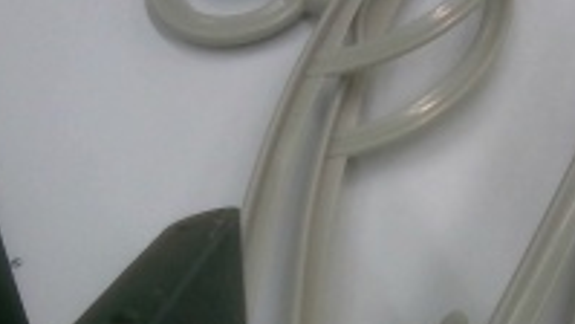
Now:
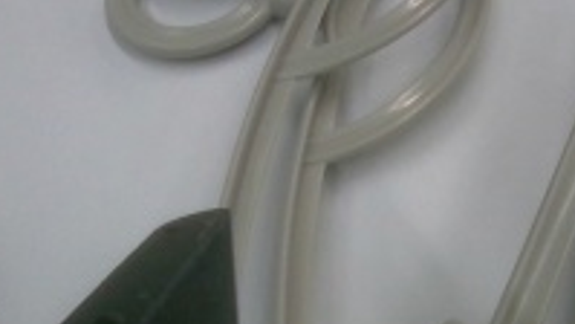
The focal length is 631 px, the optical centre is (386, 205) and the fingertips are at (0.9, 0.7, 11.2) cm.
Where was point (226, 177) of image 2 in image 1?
[254, 165]
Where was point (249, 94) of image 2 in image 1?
[280, 87]
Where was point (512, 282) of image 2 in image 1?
[514, 281]
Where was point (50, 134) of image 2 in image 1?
[86, 109]
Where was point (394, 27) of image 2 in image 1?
[420, 34]
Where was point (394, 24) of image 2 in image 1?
[420, 32]
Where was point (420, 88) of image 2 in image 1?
[439, 94]
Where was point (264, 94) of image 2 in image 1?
[294, 88]
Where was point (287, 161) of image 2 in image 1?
[311, 153]
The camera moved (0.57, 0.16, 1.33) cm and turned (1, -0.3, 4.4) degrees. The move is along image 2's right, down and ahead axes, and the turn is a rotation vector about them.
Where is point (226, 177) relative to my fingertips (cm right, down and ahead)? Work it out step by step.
In image 1: (254, 165)
Lens distortion: small
Without the rotation = (254, 165) rotated by (-1, 0.3, -4.4) degrees = (255, 186)
Disparity in x = 255 − 226 = 29 px
Pixels from centre = 255 − 386 = -131 px
Depth = (focal length × move right − pixels from centre × move ahead) / disparity = (631 × 0.57 − (-131) × 1.33) / 29 = (359.67 − (-174.23)) / 29 = 533.9 / 29 = 18.4 cm
Right of the camera = (x − centre x) × depth / focal length = (226 − 386) × 18.4 / 631 = -4.7 cm
Down from the camera = (y − centre y) × depth / focal length = (177 − 205) × 18.4 / 631 = -0.8 cm
Offset = (right, down, depth) − fingertips = (-4.7, -0.8, 18.4) − (0.9, 0.7, 11.2) = (-5.6, -1.5, 7.2) cm
Would closing now pinch that exact spot? no
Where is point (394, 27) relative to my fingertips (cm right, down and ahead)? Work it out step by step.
In image 1: (420, 34)
Lens distortion: small
Without the rotation = (420, 34) rotated by (-1, 0.3, -4.4) degrees = (410, 44)
Disparity in y = 44 − 27 = 17 px
Pixels from centre = 44 − 205 = -161 px
Depth = (focal length × move down − pixels from centre × move ahead) / disparity = (631 × 0.16 − (-161) × 1.33) / 17 = (100.96 − (-214.13)) / 17 = 315.09 / 17 = 18.5 cm
Right of the camera = (x − centre x) × depth / focal length = (394 − 386) × 18.5 / 631 = 0.2 cm
Down from the camera = (y − centre y) × depth / focal length = (27 − 205) × 18.5 / 631 = -5.2 cm
Offset = (right, down, depth) − fingertips = (0.2, -5.2, 18.5) − (0.9, 0.7, 11.2) = (-0.7, -5.9, 7.3) cm
Would closing now pinch that exact spot? no
